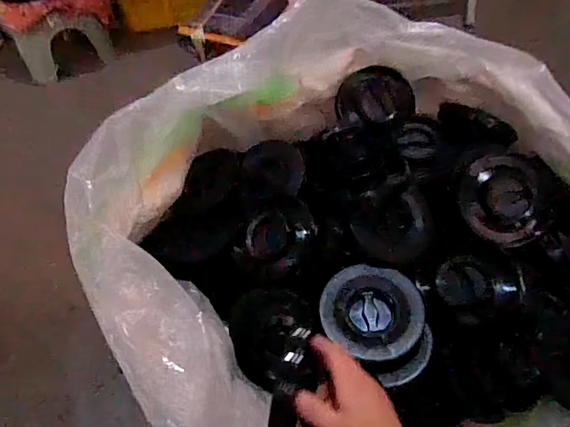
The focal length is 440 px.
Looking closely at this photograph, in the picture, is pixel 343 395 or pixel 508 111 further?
pixel 508 111

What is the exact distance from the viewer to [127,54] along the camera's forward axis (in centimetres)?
185.8

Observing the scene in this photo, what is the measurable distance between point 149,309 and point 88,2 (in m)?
1.655

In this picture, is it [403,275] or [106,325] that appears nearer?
[106,325]

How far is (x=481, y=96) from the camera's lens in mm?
685

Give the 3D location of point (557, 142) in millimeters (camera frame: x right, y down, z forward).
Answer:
(396, -104, 644)

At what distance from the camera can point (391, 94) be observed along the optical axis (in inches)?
28.49

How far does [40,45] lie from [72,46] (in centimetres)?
11.4

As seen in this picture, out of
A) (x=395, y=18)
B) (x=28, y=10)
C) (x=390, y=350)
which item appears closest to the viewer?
(x=390, y=350)

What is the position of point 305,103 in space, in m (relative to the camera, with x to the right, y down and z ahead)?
(0.034, -0.180, 0.723)

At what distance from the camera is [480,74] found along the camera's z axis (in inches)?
26.14

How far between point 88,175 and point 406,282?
40.3 centimetres

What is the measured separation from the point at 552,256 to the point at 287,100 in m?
0.462

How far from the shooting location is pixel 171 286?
0.422 m

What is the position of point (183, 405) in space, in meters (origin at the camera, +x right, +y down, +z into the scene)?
(-0.092, 0.175, 0.403)

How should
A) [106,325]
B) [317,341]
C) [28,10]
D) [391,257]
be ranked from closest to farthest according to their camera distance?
[106,325], [317,341], [391,257], [28,10]

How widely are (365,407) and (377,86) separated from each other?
50.4 centimetres

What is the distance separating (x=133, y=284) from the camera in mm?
410

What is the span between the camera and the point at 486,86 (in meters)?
0.667

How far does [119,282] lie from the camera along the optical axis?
0.410 m

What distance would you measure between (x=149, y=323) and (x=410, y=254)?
0.367m

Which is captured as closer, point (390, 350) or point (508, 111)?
point (390, 350)

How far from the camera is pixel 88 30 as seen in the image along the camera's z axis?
68.02 inches
